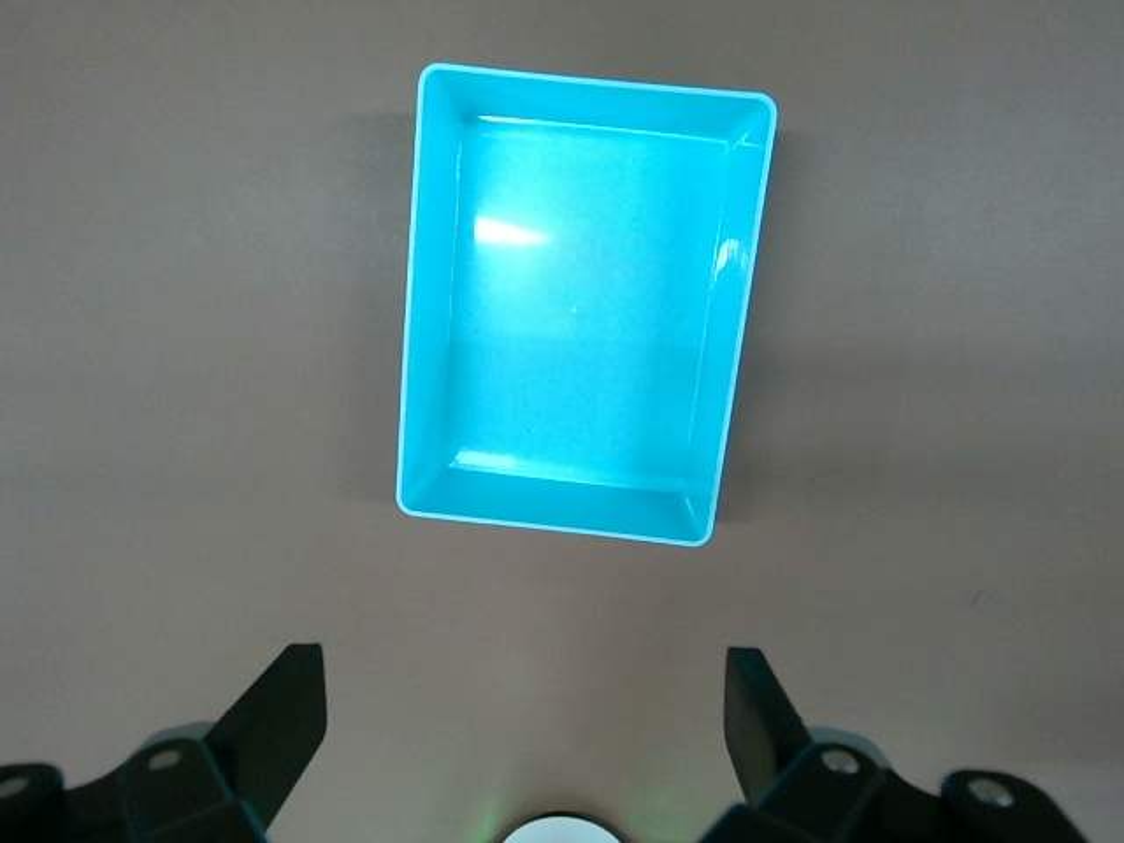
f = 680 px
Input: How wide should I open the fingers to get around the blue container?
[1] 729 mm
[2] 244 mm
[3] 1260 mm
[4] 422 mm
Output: 2
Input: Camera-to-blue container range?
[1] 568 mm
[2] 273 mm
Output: 1
